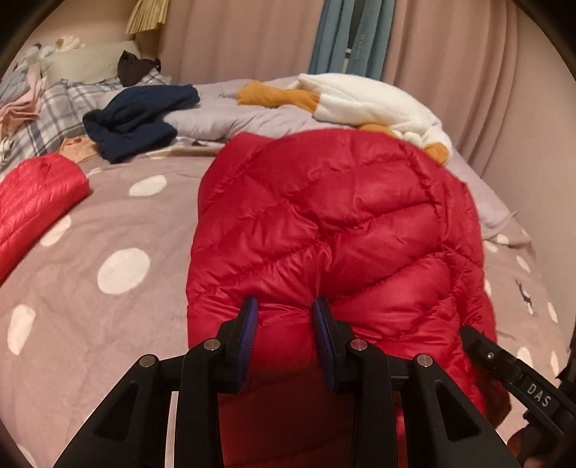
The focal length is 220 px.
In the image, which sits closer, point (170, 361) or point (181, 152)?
point (170, 361)

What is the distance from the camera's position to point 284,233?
123 millimetres

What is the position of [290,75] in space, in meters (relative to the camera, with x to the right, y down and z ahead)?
(0.015, -0.935, 0.943)

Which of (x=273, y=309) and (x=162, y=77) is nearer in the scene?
(x=273, y=309)

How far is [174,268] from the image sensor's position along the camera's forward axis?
203 millimetres

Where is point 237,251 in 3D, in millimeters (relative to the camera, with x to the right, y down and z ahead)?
(-29, 3, 125)

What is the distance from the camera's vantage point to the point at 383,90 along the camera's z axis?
499mm

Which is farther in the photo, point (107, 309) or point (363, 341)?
point (107, 309)

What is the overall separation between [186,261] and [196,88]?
3.371ft

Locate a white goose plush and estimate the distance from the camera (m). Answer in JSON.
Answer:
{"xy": [374, 100], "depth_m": 0.492}

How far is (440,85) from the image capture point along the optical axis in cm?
73.9

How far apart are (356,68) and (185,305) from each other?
4.124ft

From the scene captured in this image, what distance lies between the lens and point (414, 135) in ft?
1.720

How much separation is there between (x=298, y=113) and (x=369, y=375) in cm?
55.3

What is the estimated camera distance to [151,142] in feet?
1.289

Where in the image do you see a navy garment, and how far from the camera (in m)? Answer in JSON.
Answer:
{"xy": [136, 115], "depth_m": 0.404}

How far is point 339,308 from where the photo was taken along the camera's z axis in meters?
0.117

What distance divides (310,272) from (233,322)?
4.8 cm

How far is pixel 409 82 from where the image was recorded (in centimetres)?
79.8
